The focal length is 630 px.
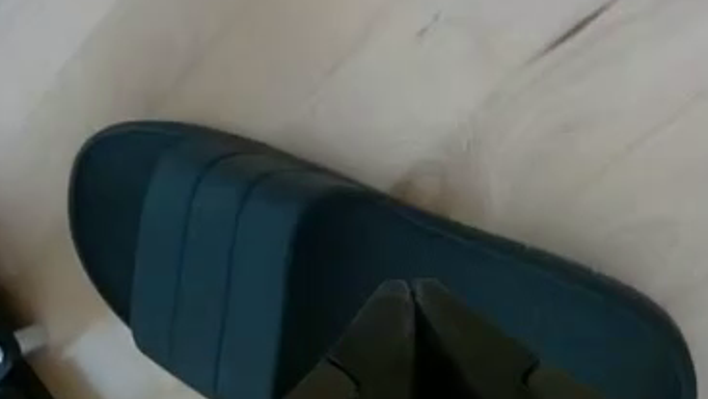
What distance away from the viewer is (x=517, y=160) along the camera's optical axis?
227 millimetres

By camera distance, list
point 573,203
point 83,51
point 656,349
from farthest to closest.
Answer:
point 83,51 > point 573,203 > point 656,349

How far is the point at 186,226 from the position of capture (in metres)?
0.208

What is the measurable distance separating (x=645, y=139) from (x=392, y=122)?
0.088 m

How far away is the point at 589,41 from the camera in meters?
0.216

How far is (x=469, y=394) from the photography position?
0.217 feet

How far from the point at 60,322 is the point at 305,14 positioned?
0.185 metres

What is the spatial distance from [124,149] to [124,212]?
0.025 meters

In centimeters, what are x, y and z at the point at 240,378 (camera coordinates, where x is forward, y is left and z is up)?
(20.4, 3.8, -5.9)

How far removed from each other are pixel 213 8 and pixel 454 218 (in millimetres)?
129

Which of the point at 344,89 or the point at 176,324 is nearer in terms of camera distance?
the point at 176,324

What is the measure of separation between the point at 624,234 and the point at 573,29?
7.3cm

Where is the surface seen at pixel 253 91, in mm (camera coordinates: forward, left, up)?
(252, 41, 44)

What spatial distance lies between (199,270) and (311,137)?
2.84 inches

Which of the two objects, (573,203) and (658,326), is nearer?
(658,326)

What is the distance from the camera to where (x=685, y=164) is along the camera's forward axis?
21.3 cm

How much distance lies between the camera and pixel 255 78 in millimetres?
251

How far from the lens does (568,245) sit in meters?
0.226

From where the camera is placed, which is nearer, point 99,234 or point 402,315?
point 402,315

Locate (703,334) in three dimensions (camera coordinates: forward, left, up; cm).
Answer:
(21.7, -12.0, -4.6)

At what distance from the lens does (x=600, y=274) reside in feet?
0.714

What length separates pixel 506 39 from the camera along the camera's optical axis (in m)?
0.224

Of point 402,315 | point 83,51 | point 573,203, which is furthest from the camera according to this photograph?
point 83,51
